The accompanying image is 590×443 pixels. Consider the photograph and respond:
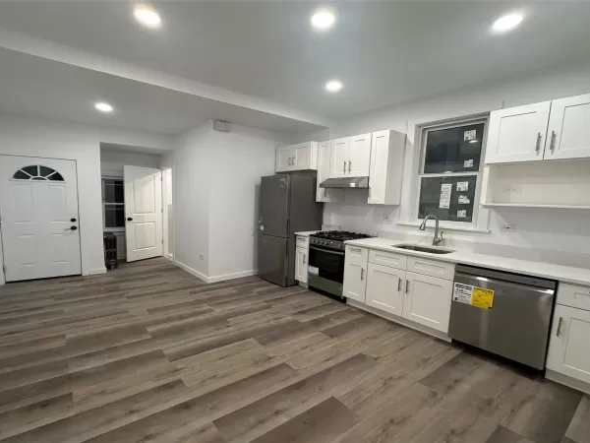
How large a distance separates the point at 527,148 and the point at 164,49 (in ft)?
11.3

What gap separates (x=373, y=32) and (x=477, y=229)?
7.66 feet

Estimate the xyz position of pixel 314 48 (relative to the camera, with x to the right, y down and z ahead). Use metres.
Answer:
(0.17, -1.54, 2.41)

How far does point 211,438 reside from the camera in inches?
62.6

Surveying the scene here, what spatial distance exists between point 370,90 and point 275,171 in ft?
7.41

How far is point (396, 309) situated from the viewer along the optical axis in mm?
3129

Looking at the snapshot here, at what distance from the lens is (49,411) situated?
172 centimetres

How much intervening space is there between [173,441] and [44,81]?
360 cm

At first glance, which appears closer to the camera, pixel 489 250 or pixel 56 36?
pixel 56 36

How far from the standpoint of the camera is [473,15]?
196cm

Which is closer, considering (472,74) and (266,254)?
(472,74)

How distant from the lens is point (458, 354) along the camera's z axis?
2613 mm

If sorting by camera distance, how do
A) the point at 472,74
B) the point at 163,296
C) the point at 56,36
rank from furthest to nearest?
the point at 163,296 → the point at 472,74 → the point at 56,36

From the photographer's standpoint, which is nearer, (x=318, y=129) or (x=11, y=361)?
(x=11, y=361)

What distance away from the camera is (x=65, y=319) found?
9.79ft

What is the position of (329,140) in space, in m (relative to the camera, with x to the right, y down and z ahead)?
(0.56, -1.31, 4.39)

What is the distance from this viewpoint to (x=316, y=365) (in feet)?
7.71

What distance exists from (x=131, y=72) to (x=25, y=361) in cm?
279

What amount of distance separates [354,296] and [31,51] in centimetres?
408

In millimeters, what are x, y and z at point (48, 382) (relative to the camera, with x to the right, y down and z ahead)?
(-1850, 1205, 1989)

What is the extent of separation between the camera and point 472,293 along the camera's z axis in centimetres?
258

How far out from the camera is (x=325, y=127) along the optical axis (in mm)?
4591

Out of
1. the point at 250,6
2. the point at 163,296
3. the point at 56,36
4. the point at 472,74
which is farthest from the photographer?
the point at 163,296
